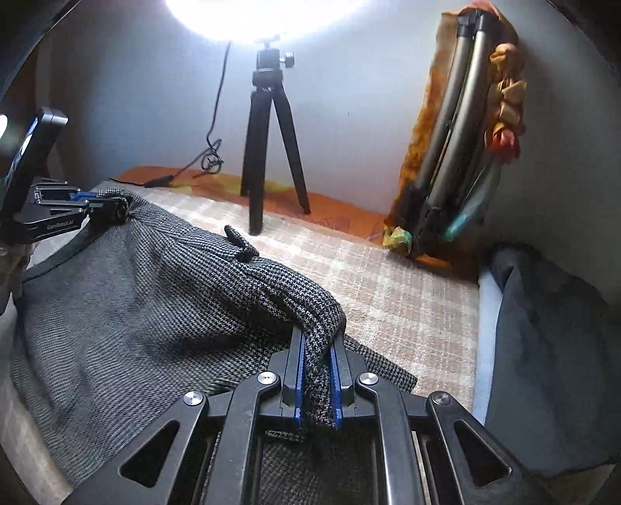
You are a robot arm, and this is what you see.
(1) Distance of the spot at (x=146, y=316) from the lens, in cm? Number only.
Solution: 14.4
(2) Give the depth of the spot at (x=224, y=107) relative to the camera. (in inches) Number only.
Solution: 10.6
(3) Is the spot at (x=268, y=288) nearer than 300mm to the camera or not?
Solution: yes
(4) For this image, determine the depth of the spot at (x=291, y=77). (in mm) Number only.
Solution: 224
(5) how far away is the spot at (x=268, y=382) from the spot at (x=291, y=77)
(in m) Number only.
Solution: 0.315
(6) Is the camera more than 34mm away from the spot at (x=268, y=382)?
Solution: yes
